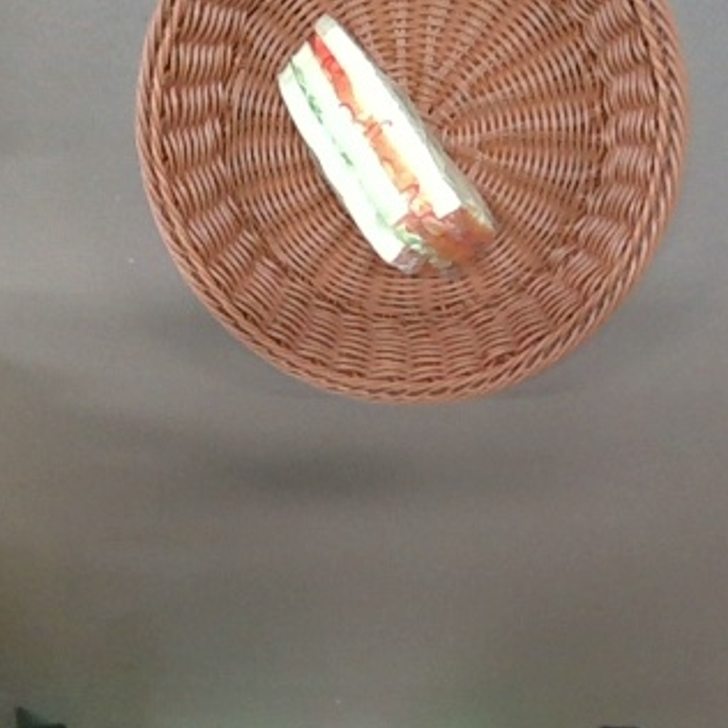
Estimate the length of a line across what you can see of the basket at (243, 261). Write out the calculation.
Actual span ≈ 29.3 cm
Opposite edges: (137, 145), (685, 145)
Apparent span = 685 - 137 = 548 px
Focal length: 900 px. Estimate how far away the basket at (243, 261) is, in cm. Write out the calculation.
Distance = focal length × actual span / apparent span = 900 × 29.3 / 548 = 48.1 cm
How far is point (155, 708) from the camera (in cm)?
69.7
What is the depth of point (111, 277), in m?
0.566
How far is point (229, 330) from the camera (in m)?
0.521
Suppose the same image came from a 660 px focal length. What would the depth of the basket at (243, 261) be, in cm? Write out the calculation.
Distance = focal length × actual span / apparent span = 660 × 29.3 / 548 = 35.3 cm
